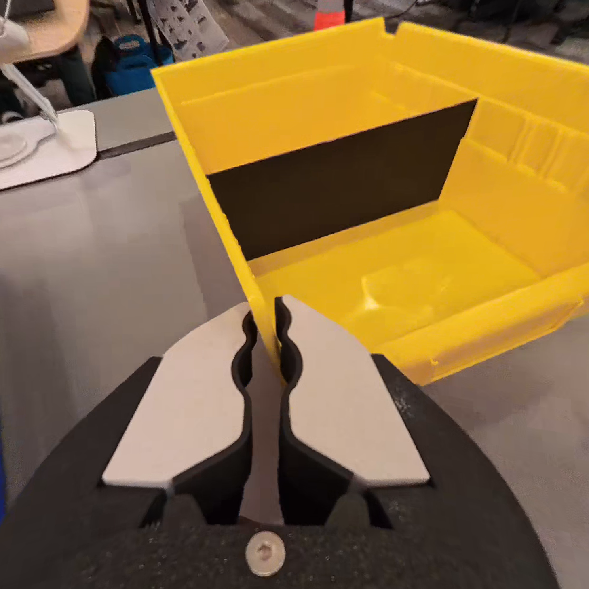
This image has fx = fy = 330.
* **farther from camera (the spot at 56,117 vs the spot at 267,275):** spot at 56,117
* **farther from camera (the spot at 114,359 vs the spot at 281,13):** spot at 281,13
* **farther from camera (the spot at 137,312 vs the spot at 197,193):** spot at 197,193
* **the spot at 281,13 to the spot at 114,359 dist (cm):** 378.8
